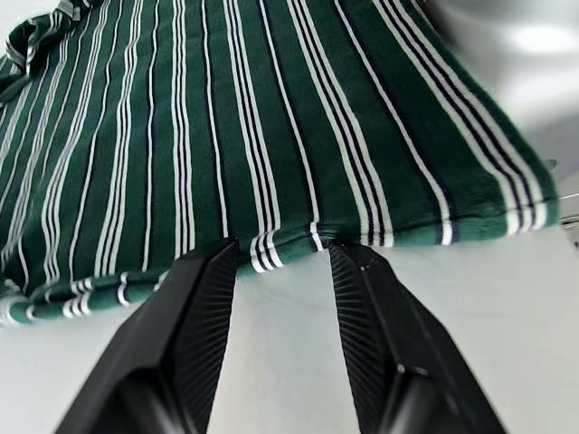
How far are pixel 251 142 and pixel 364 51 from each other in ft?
0.253

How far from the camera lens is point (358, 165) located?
105mm

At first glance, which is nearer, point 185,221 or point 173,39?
point 185,221

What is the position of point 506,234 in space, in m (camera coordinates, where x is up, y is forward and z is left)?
(-0.001, 0.094, -0.073)

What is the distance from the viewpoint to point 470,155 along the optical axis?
0.101 meters

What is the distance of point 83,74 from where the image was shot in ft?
0.859

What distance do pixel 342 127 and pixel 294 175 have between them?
1.20 inches

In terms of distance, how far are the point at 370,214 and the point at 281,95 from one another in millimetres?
92

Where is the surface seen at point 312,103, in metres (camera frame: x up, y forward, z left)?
(0.066, 0.140, -0.011)

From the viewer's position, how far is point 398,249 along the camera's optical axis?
0.098m

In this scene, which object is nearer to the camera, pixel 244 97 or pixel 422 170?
pixel 422 170

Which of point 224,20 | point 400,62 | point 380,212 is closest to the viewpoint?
point 380,212

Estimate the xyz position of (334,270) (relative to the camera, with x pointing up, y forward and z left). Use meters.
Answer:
(-0.012, 0.086, -0.013)

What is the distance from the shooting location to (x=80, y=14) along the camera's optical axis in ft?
1.008

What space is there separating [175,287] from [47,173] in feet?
0.643

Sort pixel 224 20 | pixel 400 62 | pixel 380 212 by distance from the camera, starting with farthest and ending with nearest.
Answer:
1. pixel 224 20
2. pixel 400 62
3. pixel 380 212

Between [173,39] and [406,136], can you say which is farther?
[173,39]

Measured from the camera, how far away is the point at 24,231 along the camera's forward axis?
0.557 ft

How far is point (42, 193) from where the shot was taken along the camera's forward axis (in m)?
0.180

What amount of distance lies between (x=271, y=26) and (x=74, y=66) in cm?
23.5

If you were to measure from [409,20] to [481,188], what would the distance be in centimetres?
11.0

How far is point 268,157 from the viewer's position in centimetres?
13.2

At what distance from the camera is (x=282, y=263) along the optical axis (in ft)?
0.364
